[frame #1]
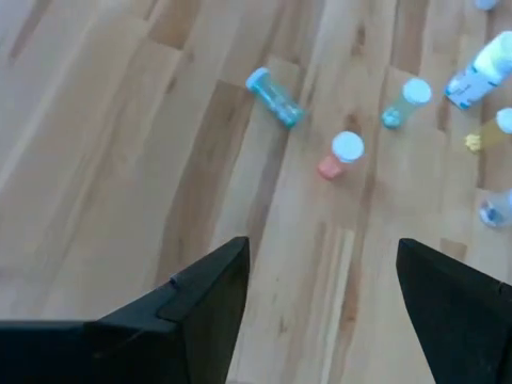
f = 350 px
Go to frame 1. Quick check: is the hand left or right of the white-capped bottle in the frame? Left.
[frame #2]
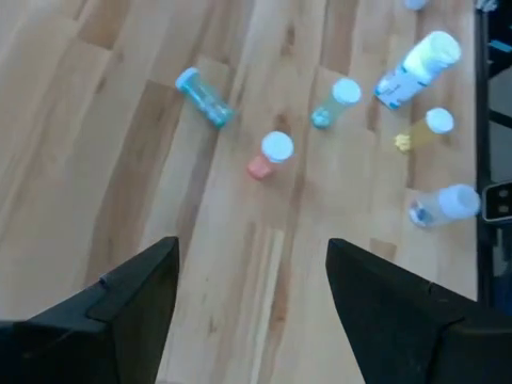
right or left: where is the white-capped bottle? Right.
